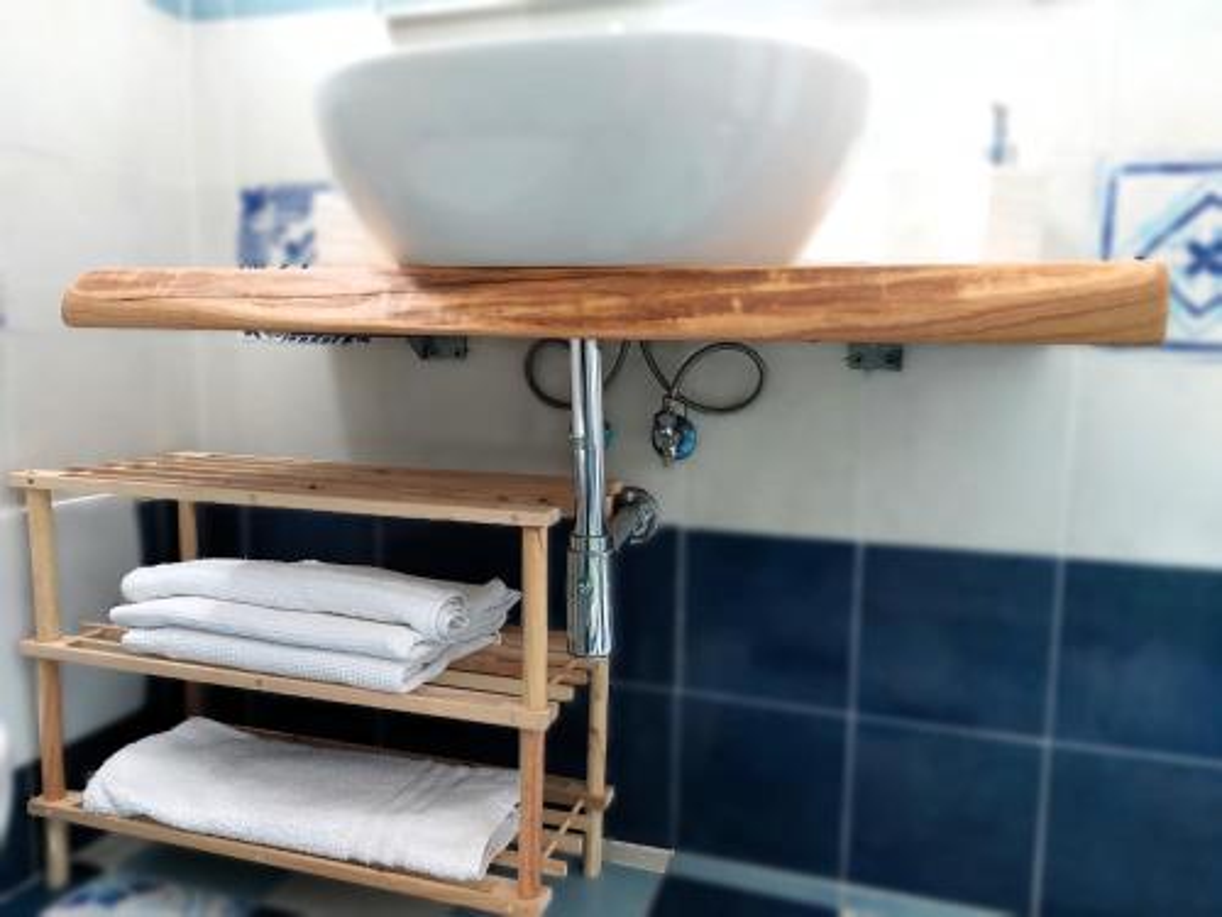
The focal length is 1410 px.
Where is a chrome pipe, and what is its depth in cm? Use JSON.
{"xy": [587, 509], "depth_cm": 130.6}
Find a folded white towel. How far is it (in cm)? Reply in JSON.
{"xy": [314, 798], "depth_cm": 138.6}
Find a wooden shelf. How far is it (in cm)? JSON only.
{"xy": [651, 301], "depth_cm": 112.8}
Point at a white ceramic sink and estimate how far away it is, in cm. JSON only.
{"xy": [592, 150], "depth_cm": 109.1}
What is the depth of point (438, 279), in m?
1.18
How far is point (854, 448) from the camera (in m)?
1.46
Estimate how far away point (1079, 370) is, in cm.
138.8
